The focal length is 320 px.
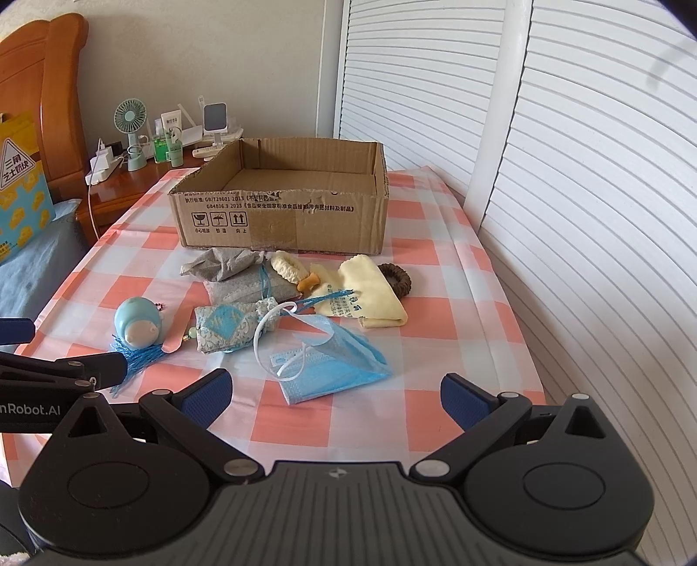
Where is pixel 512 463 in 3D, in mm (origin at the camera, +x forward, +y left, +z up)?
(53, -36, -34)

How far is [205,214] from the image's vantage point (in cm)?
34.6

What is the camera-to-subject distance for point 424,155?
65.0cm

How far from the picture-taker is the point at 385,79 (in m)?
0.70

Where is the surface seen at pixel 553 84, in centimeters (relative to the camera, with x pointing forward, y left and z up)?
(27.7, -27.5, 27.4)

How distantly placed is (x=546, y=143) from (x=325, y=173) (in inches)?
14.37

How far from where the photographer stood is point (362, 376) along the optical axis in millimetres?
252

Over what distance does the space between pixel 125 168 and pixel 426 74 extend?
33.51 inches

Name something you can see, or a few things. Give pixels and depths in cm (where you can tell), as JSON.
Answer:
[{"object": "open cardboard box", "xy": [283, 218], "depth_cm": 34.7}, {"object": "patterned blue sachet", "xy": [231, 327], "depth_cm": 26.6}, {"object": "brown hair tie", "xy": [394, 279]}, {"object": "grey pouch", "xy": [231, 270], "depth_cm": 31.2}, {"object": "light blue round toy", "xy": [137, 325], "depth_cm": 24.2}, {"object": "yellow cloth", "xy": [366, 296], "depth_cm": 31.1}]

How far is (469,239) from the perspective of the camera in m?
0.43

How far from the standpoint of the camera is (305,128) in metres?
1.07

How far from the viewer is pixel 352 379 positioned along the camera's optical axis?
0.820ft

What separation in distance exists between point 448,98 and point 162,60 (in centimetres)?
87.6

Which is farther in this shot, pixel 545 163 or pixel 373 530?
pixel 545 163

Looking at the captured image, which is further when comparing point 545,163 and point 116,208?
point 116,208

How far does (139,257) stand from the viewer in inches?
14.45

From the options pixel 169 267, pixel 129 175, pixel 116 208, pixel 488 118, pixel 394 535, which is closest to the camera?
pixel 394 535

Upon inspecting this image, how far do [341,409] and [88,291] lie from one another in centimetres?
33.4
